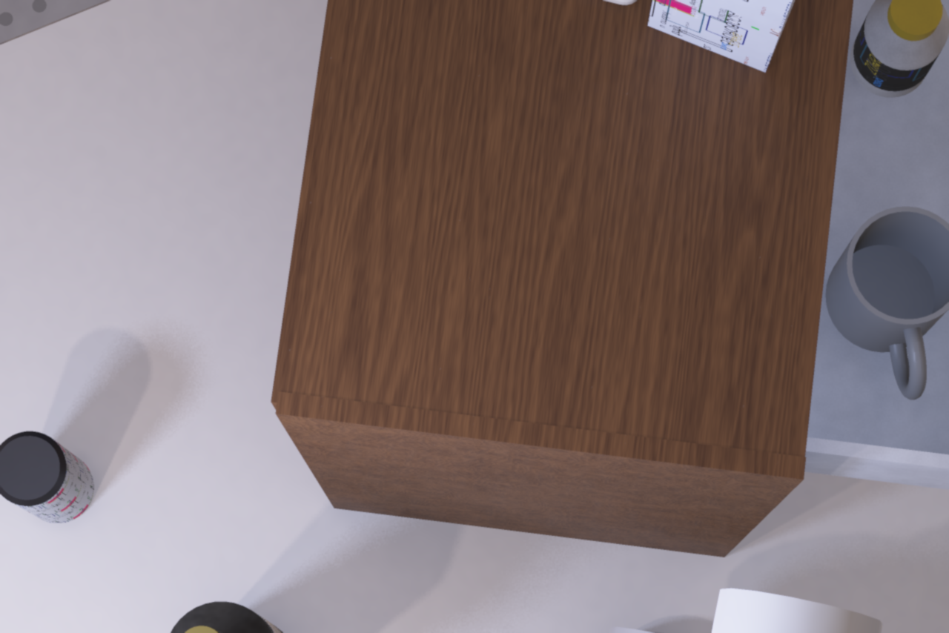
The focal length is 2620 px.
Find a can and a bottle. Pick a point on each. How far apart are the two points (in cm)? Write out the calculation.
Can: pixel (44, 477), depth ≈ 182.9 cm
Bottle: pixel (898, 45), depth ≈ 152.0 cm
Gap across the image ≈ 61.0 cm
Depth gap = 182.9 - 152.0 = 30.9 cm
Distance = sqrt(gap across the image^2 + depth gap^2) = sqrt(61.0^2 + 30.9^2) = 68.4 cm
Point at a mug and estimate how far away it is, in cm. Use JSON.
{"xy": [895, 287], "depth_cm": 157.8}
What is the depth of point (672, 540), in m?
1.873
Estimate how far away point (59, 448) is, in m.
1.836
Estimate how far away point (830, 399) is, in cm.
157.1
